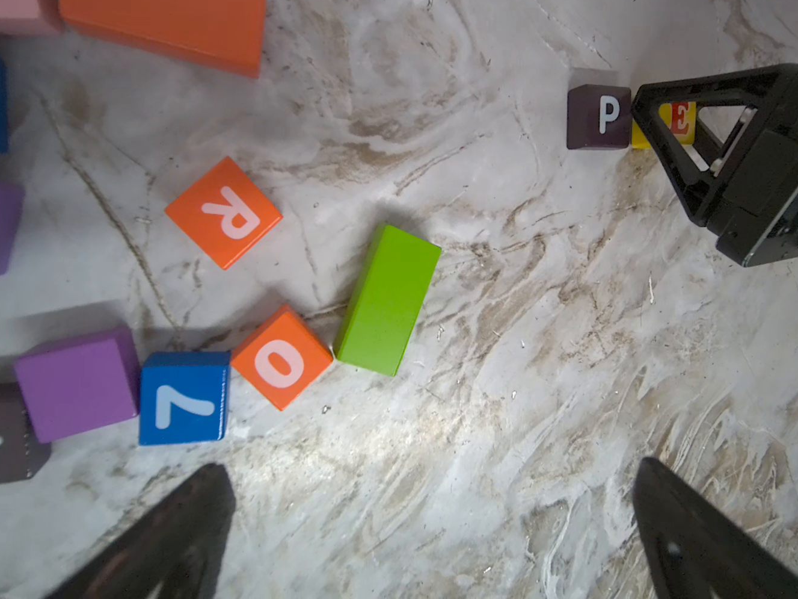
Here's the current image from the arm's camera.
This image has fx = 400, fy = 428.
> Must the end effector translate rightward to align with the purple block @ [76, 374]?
nope
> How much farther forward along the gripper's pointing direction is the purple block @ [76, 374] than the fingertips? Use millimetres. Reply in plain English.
Along the gripper's pointing direction, the purple block @ [76, 374] lies ahead of the fingertips by 46 mm.
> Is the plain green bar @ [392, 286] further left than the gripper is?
yep
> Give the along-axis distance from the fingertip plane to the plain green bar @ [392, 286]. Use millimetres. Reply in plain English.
In the gripper's forward direction, the gap from the tips to the plain green bar @ [392, 286] measures 91 mm.
